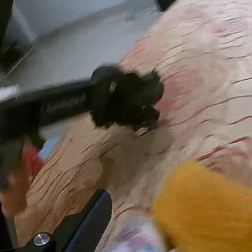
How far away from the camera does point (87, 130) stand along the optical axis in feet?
1.029

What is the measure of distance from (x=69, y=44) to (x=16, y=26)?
1958mm

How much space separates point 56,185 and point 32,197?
0.153ft

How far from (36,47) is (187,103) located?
3641 millimetres

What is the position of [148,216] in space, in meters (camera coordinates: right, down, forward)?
(0.016, 0.075, 0.187)

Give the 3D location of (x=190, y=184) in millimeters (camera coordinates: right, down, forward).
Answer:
(43, 40, 153)

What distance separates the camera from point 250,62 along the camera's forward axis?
0.244m

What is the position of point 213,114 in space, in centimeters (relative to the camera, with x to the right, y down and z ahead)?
(8.6, -1.2, 22.2)

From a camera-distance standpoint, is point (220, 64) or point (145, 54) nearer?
point (220, 64)

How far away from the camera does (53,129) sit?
1.294m

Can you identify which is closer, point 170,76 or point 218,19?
point 170,76

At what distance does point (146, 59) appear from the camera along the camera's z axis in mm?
361

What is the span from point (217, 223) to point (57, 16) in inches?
127.33

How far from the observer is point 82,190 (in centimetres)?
24.7

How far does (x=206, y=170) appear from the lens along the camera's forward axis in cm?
15.3

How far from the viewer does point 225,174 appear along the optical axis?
0.570ft

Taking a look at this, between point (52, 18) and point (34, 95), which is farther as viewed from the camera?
point (52, 18)

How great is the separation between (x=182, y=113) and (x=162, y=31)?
0.755ft

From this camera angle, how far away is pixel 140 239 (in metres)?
0.143

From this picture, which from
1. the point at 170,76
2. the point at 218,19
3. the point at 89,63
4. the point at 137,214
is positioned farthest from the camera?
the point at 89,63

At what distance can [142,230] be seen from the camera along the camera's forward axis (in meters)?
0.153

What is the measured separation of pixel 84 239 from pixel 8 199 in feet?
0.335

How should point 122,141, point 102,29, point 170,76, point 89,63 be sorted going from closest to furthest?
1. point 122,141
2. point 170,76
3. point 89,63
4. point 102,29
